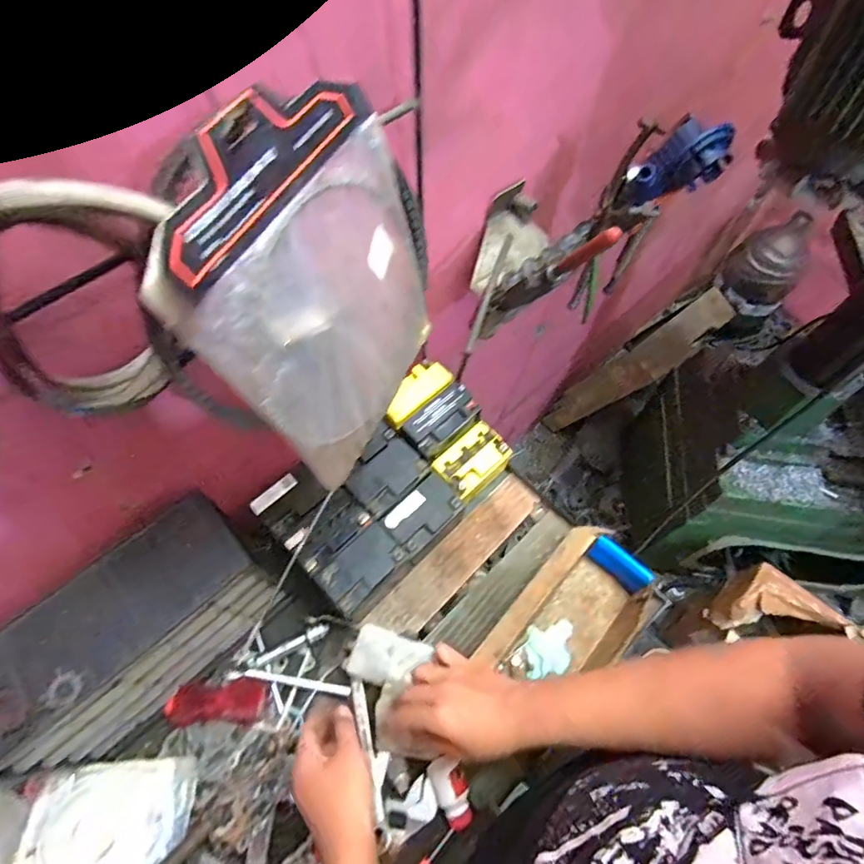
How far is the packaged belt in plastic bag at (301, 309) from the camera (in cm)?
35.7
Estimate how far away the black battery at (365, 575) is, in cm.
66.7
